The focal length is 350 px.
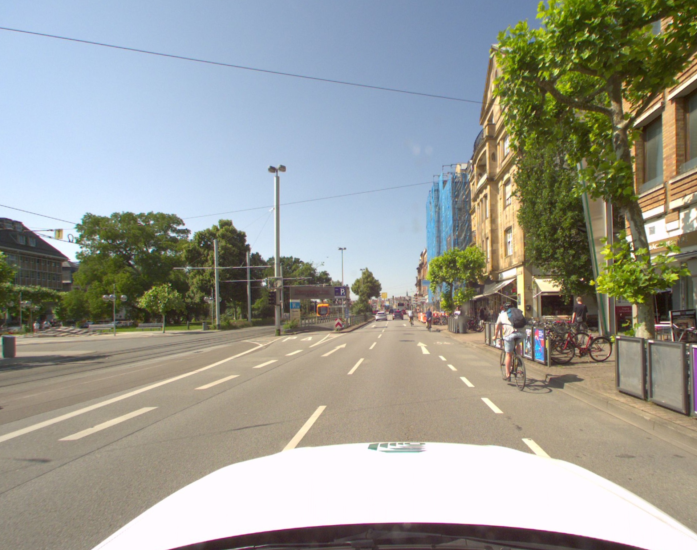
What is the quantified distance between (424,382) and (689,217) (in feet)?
29.7

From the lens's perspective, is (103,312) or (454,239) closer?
(454,239)

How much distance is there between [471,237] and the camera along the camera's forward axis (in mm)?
33904

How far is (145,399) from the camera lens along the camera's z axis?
7.46 metres

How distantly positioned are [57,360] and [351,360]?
1458 cm

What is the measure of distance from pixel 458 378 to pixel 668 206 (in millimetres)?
8703

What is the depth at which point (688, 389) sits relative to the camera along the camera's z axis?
398 cm

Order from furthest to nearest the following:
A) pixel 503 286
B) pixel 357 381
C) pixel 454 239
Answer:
pixel 454 239
pixel 503 286
pixel 357 381

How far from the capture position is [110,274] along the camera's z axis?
60511mm

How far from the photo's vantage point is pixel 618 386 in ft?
17.7

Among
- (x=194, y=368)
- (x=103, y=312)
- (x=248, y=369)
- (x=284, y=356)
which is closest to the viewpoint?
(x=248, y=369)

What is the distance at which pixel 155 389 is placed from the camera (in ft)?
28.0

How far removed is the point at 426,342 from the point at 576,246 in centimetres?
918

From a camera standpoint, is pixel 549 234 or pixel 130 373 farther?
pixel 549 234

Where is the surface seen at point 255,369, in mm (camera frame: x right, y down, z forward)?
(-2710, 2825, 10786)

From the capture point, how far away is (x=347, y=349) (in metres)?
14.6

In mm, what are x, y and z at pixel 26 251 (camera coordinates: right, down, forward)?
(-65366, -4132, 82508)

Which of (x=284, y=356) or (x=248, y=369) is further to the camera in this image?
(x=284, y=356)

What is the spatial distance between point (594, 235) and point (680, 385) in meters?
10.3

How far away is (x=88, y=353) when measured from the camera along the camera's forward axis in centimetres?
1983

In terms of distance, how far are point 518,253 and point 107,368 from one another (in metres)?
22.3

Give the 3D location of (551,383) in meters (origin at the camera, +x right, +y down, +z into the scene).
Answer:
(4.36, 2.28, 6.90)

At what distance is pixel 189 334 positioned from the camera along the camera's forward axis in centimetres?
3733
